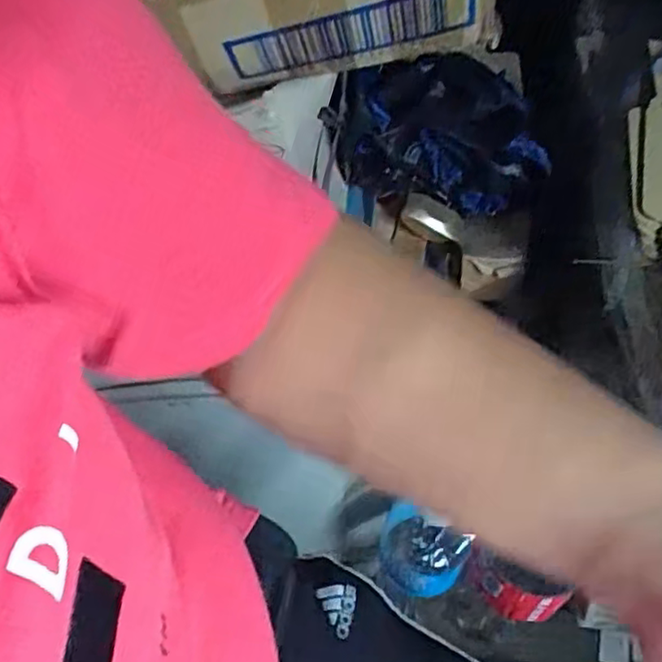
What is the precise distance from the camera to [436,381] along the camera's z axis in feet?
0.767

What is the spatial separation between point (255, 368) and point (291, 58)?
0.261 meters

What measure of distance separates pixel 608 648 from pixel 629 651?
20 millimetres

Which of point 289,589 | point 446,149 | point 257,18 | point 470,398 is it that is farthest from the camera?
point 446,149

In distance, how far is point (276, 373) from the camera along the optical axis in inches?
9.82

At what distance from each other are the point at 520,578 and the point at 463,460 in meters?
0.352

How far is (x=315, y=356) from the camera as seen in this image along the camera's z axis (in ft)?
0.766

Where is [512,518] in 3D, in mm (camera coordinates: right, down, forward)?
(62, 64, 223)

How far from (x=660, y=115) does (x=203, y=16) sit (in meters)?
0.321

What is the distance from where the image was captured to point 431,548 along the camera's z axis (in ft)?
1.789

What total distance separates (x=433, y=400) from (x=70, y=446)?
0.442 ft

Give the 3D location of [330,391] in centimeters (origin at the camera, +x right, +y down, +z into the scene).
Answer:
(0.0, 2.2, 23.7)

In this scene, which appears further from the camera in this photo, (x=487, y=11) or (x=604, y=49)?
(x=604, y=49)

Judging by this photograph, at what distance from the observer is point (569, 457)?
211 mm

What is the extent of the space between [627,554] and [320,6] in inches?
13.59

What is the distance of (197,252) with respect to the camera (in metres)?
0.232

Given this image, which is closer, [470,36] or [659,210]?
[659,210]

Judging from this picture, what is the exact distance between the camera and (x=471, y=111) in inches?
19.46

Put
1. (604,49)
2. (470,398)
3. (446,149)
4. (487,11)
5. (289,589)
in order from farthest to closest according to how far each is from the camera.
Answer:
(604,49), (446,149), (487,11), (289,589), (470,398)

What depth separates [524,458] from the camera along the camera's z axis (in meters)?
0.217

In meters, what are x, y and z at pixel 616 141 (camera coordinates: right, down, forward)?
(0.215, -0.143, 0.492)

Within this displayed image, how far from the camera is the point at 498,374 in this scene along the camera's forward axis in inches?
9.17

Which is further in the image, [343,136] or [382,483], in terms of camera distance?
[343,136]
